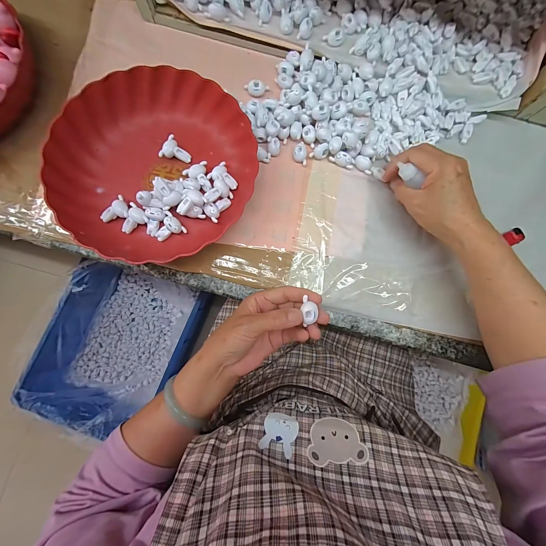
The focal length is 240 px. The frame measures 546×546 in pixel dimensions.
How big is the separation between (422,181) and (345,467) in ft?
0.99

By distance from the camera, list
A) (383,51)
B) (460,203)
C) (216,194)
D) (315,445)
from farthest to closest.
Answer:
(383,51) > (216,194) > (460,203) > (315,445)

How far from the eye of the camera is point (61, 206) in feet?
0.93

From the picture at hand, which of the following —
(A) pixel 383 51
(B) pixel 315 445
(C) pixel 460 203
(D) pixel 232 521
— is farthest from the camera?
(A) pixel 383 51

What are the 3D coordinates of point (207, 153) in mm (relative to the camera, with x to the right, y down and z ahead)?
(-92, -168, 337)

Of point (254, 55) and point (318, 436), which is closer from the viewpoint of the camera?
point (318, 436)

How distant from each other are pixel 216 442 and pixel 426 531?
6.60 inches

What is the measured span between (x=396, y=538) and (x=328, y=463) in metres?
0.06

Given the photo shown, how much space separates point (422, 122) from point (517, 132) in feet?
0.49

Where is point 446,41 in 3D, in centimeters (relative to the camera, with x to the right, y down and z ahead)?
(24.2, -32.4, 33.6)

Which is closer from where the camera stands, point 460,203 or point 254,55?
point 460,203

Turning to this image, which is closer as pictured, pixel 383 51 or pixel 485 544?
pixel 485 544

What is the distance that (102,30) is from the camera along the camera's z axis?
36.6 centimetres

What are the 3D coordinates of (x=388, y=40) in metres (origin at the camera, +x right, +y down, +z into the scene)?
(0.161, -0.323, 0.333)

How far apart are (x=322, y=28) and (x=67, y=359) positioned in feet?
3.94

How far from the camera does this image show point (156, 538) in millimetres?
162

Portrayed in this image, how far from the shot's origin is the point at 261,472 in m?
0.18

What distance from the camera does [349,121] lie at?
0.33m

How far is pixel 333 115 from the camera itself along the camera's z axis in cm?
33.2

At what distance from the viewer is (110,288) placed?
3.183 feet

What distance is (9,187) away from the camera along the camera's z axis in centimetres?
33.0

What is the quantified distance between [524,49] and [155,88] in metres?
0.52

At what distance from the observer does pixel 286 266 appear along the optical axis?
0.32 metres
